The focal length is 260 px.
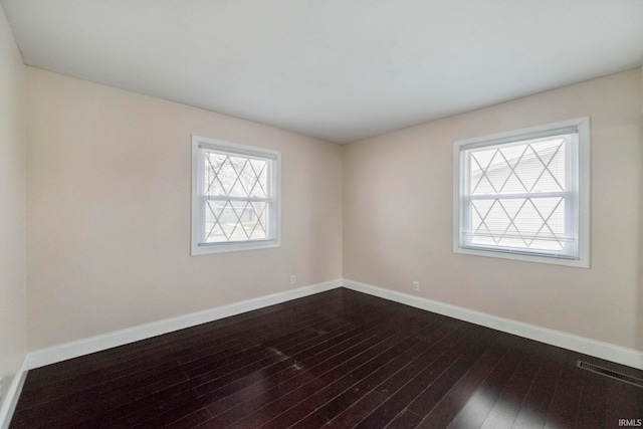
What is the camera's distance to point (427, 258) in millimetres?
3635

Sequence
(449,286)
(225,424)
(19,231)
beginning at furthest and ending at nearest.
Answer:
(449,286)
(19,231)
(225,424)

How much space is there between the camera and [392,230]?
405 centimetres

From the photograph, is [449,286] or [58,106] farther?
[449,286]

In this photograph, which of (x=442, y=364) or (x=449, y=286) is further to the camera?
(x=449, y=286)

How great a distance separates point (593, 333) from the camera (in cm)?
245

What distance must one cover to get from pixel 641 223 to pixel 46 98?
17.2 feet

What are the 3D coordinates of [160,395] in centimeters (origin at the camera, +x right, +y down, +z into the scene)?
(-116, 130, 189)

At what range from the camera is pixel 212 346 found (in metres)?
2.62

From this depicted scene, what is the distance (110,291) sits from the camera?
102 inches

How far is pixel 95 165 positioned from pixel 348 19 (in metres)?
2.60

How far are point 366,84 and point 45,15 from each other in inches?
94.0

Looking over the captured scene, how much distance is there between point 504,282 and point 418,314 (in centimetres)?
107

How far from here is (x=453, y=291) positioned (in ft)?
11.1

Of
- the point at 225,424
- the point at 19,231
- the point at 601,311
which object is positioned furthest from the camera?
the point at 601,311

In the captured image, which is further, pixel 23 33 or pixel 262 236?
pixel 262 236

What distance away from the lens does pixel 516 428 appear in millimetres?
1622

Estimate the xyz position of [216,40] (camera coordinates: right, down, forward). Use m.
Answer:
(-0.77, -1.28, 1.94)

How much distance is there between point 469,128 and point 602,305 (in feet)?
7.23

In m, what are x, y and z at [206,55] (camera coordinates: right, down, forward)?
(-0.93, -1.28, 2.12)

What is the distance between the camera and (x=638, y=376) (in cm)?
211

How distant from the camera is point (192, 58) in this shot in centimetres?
216

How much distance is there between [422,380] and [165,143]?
340cm
